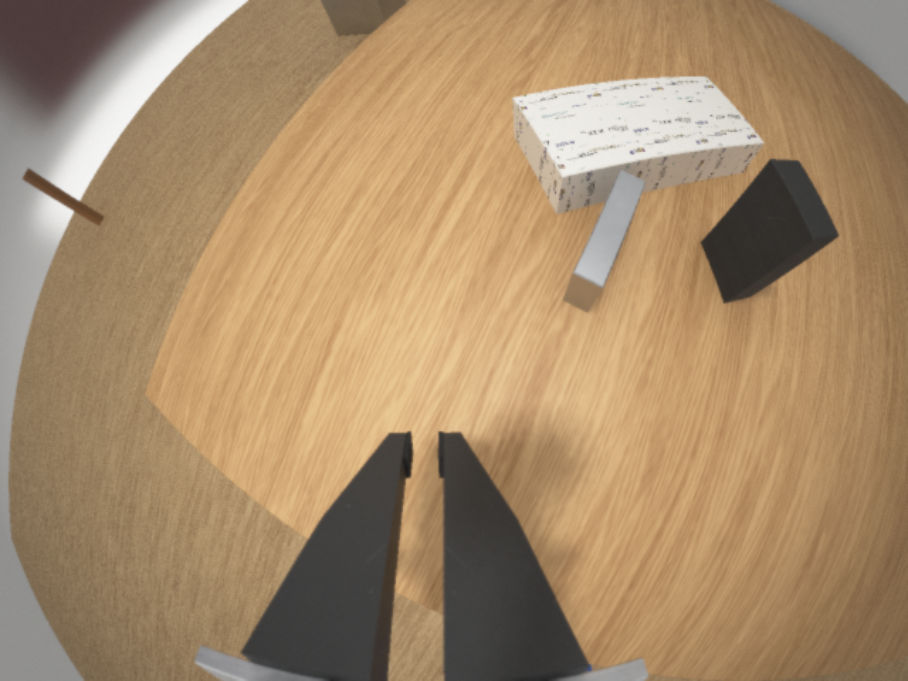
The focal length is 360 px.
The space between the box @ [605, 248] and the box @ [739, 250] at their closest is 2.4in.
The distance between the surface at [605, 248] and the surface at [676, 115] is 6.0in.
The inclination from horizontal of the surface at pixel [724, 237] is 90°.
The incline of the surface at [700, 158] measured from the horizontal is 90°.
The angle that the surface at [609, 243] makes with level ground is 0°.
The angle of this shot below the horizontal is 74°.
